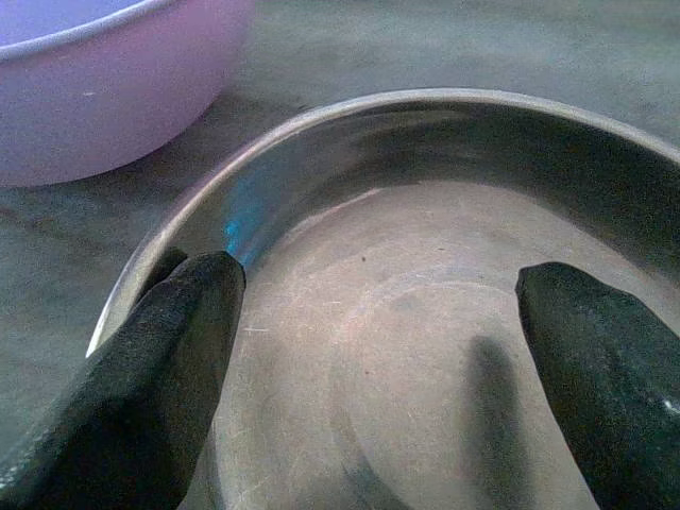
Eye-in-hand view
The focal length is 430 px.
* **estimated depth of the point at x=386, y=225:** 5 inches.
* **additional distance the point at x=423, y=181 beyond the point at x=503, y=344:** 1 inch.
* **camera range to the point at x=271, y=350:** 5 inches.
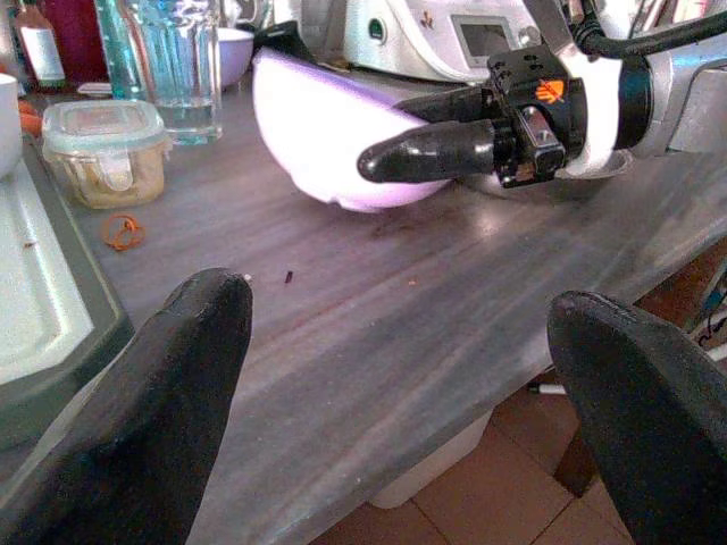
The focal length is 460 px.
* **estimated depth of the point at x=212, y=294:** 3 inches.
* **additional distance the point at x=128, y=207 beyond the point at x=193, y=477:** 9 inches.
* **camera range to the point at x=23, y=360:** 6 inches.
